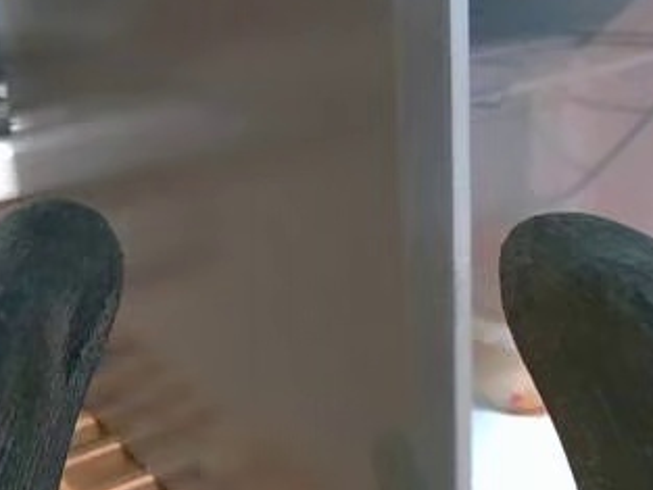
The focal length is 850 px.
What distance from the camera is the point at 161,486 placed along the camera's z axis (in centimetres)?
50.7

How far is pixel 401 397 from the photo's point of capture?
0.30 meters

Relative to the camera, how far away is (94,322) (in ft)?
0.30

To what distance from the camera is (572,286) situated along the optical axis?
9.0 cm

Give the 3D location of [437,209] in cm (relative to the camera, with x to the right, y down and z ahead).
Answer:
(3.6, -1.2, 28.1)

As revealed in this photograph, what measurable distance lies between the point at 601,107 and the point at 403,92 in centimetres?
41.0

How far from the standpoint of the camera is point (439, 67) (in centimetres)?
26.2

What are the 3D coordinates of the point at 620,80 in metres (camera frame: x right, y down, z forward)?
(0.209, -0.118, 0.612)

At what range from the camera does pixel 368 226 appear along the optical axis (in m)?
0.29

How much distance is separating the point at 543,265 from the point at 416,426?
222 millimetres

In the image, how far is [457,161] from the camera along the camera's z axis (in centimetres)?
27.7

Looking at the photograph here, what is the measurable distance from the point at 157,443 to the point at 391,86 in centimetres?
30.9

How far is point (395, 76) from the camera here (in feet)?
0.85

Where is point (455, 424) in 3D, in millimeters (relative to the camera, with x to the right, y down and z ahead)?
(46, 63, 315)

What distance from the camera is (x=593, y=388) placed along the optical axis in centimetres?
8.6
